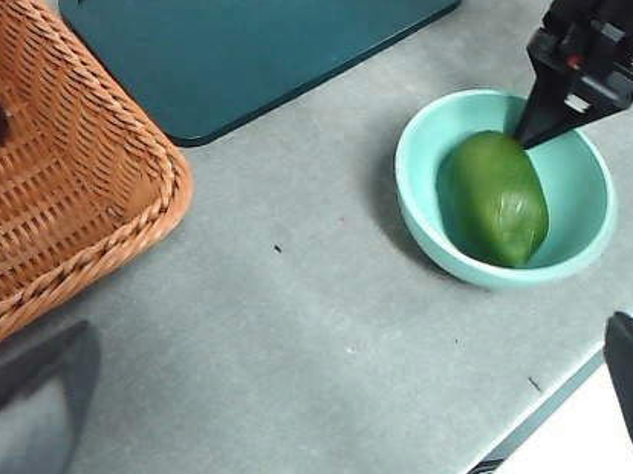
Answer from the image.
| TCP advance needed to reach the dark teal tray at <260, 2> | 41.0 cm |
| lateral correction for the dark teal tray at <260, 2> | left |
